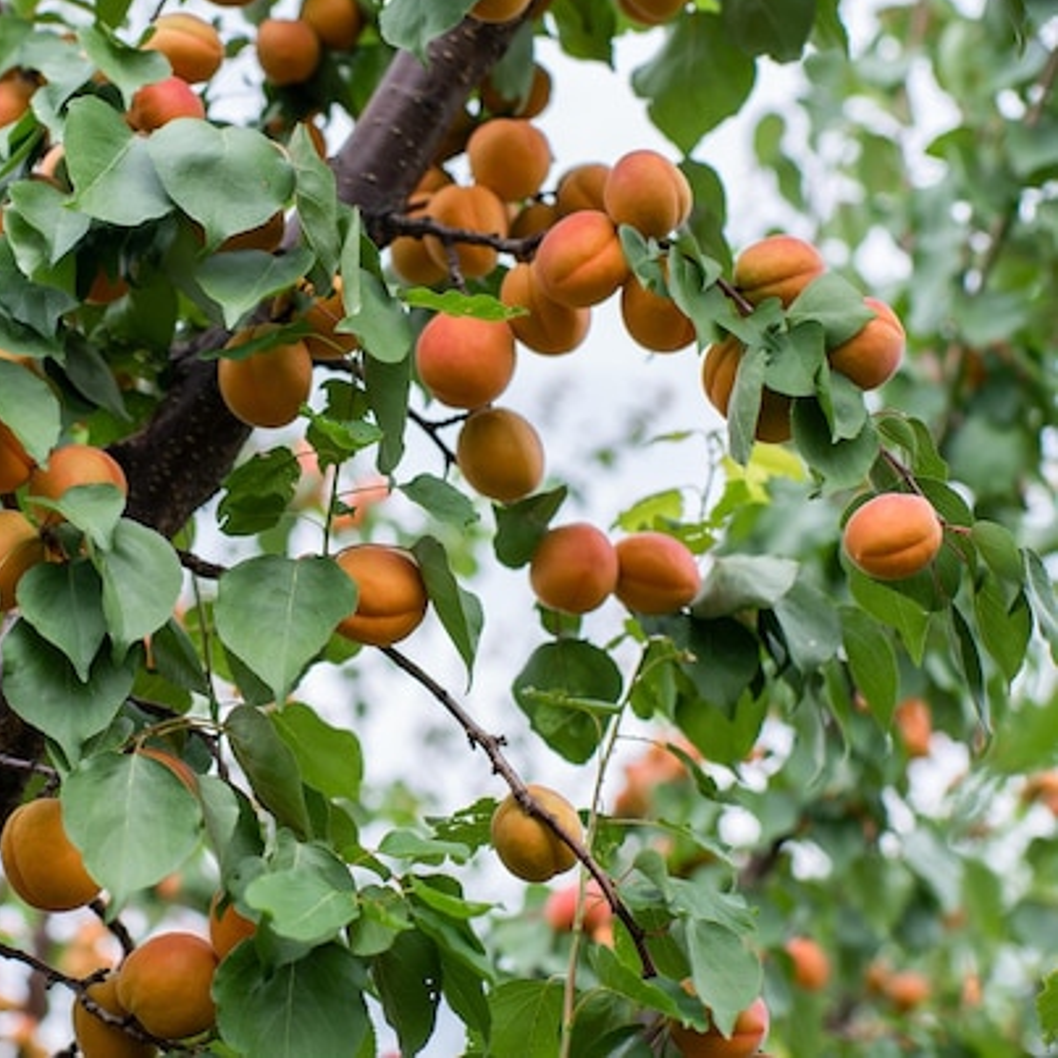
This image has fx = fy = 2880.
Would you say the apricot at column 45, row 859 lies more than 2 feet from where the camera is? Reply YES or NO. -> YES.
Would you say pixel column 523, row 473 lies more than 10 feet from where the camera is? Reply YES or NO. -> NO.
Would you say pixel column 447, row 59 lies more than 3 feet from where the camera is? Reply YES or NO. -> YES.
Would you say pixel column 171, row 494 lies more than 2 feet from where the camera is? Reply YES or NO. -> YES.
